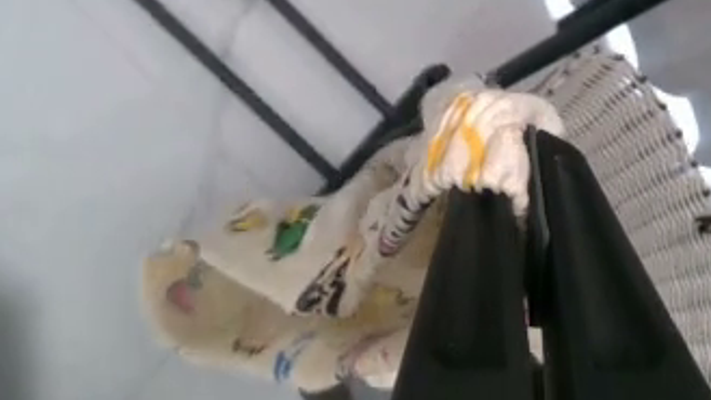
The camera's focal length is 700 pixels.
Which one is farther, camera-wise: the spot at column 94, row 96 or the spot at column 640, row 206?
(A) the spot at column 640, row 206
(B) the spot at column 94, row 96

(B)

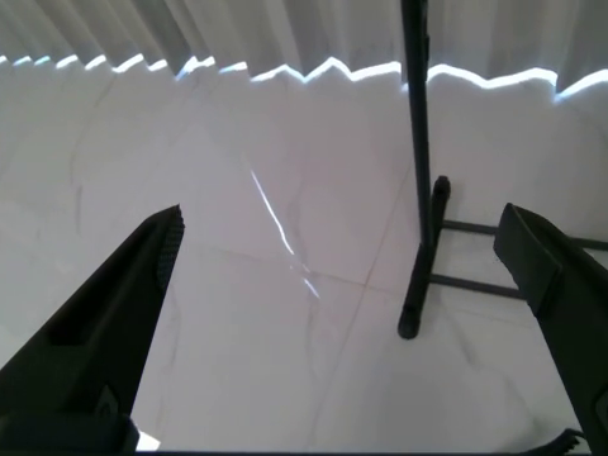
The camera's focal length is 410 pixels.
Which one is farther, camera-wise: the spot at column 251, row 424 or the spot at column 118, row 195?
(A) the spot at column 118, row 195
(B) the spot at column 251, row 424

(A)

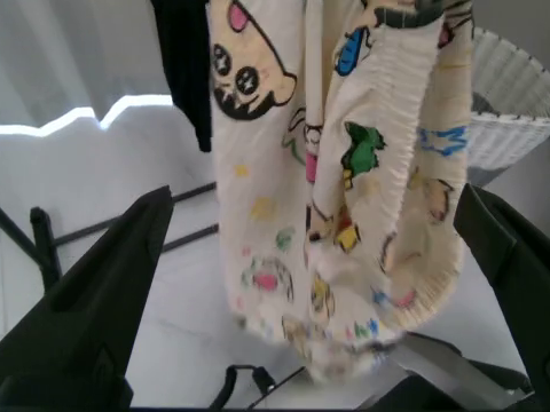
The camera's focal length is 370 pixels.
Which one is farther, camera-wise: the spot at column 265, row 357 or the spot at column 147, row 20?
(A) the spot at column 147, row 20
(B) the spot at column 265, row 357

(A)

